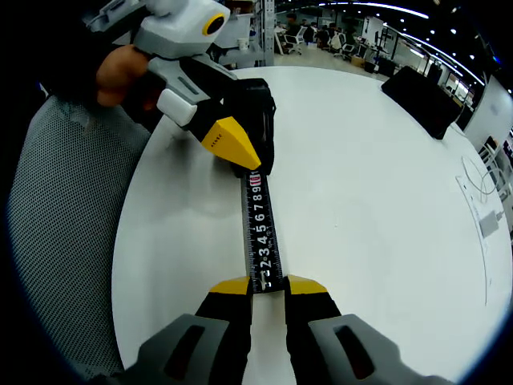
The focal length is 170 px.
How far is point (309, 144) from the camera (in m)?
0.20
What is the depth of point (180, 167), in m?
0.19
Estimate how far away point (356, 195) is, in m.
0.16
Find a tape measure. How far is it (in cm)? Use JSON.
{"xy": [264, 265], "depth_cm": 11.7}
